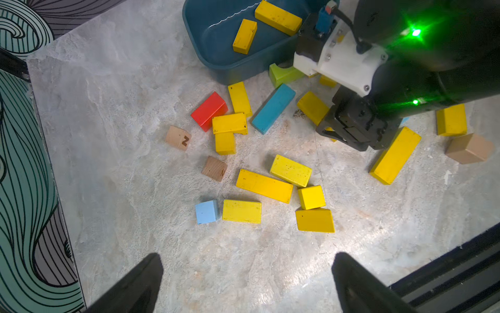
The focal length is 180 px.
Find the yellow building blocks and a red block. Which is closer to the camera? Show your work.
Yellow building blocks: at (245, 36), depth ≈ 32.9 cm
Red block: at (210, 111), depth ≈ 29.8 cm
Compare the depths: 29.8 < 32.9
Closer: red block
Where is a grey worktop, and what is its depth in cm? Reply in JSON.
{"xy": [122, 162], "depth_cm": 32.6}
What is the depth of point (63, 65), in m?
0.377
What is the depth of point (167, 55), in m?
0.358
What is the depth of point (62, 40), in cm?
38.9
